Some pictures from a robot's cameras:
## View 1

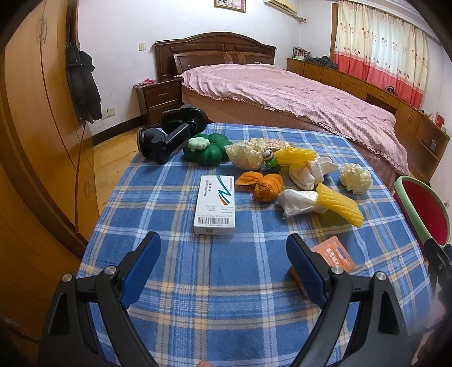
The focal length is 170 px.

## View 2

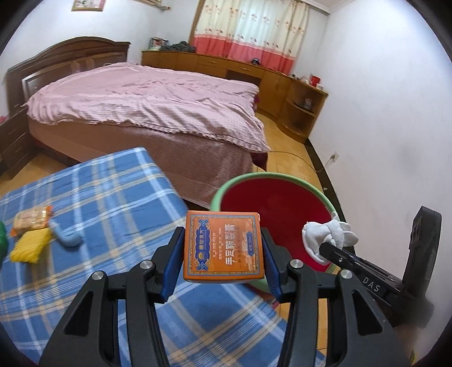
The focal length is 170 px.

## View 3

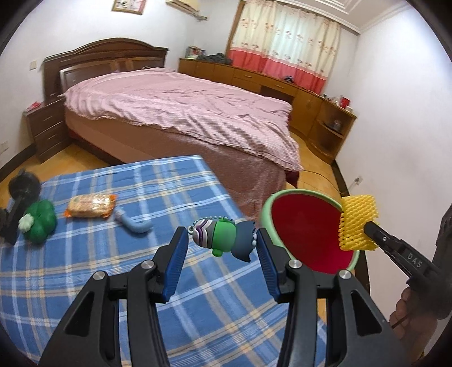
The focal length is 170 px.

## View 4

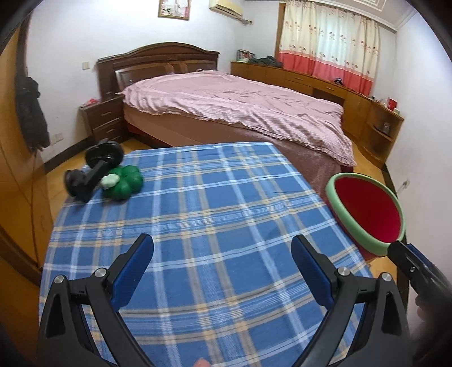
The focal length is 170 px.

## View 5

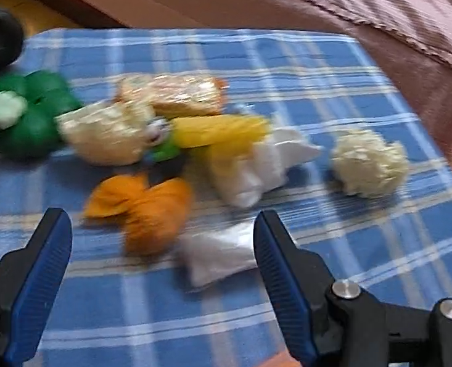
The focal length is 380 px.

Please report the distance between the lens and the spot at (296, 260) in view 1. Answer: About 0.095 m
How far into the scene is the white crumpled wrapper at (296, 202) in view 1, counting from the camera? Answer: About 0.215 m
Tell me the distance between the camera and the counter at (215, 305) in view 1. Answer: About 0.146 m
